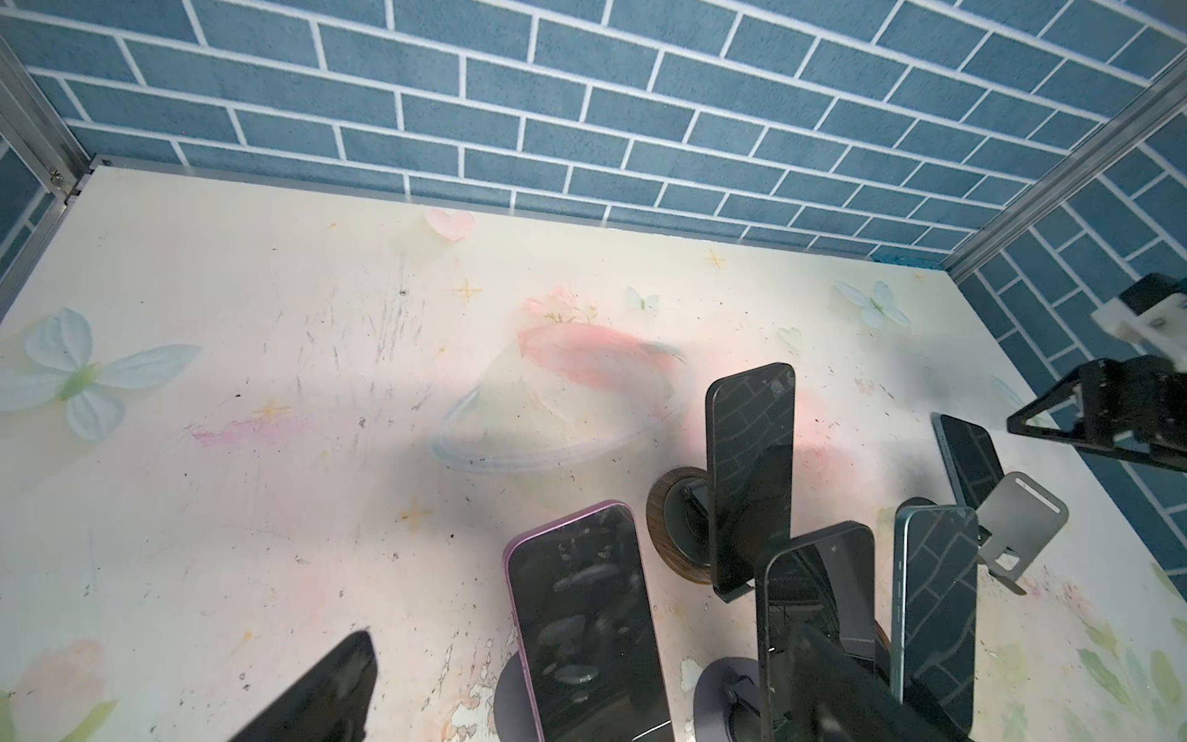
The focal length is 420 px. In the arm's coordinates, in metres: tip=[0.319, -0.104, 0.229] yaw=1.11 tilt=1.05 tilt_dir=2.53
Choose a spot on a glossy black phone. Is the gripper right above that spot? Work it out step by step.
Glossy black phone: pixel (752, 397)
Spot straight below the gripper: (487, 676)
Gap right in the image ~ 0.143 m
Gap up in the image ~ 0.141 m
Image right, in the arm's axes = (cos(yaw), sin(yaw)) = (cos(1.11), sin(1.11)) = (0.445, 0.896)
Image up, in the arm's axes = (-sin(yaw), cos(yaw)) = (-0.896, 0.445)
Move = gap right * image right + gap up * image up = 0.143 * (0.445, 0.896) + 0.141 * (-0.896, 0.445) = (-0.063, 0.191) m
New position = tip + move = (0.319, -0.104) + (-0.063, 0.191) = (0.256, 0.087) m
Length of the move = sqrt((-0.063)**2 + 0.191**2) = 0.201 m
Lined up (within 0.02 m)? 0.201 >= 0.02, so no
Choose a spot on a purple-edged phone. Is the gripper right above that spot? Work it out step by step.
Purple-edged phone: pixel (575, 565)
Spot straight below the gripper: (487, 676)
Gap right in the image ~ 0.027 m
Gap up in the image ~ 0.040 m
Image right, in the arm's axes = (cos(yaw), sin(yaw)) = (cos(1.11), sin(1.11)) = (0.445, 0.896)
Image up, in the arm's axes = (-sin(yaw), cos(yaw)) = (-0.896, 0.445)
Move = gap right * image right + gap up * image up = 0.027 * (0.445, 0.896) + 0.040 * (-0.896, 0.445) = (-0.024, 0.042) m
New position = tip + move = (0.319, -0.104) + (-0.024, 0.042) = (0.295, -0.062) m
Length of the move = sqrt((-0.024)**2 + 0.042**2) = 0.048 m
Lined up (within 0.02 m)? 0.048 >= 0.02, so no
